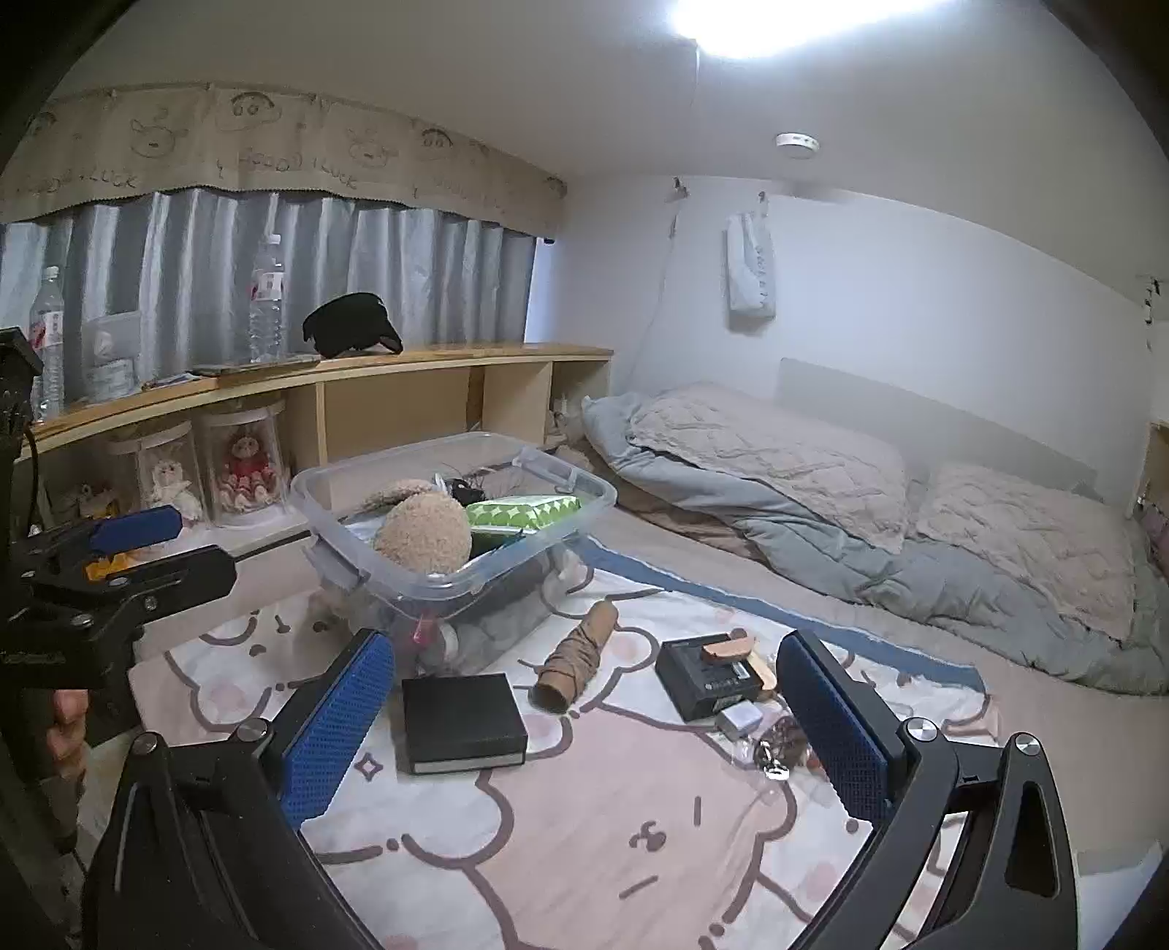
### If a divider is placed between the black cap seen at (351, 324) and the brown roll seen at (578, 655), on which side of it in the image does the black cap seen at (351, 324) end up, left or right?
left

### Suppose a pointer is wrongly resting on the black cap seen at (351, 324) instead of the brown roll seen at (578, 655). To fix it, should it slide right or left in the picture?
right

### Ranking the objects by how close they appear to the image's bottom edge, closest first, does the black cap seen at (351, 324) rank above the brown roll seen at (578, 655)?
no

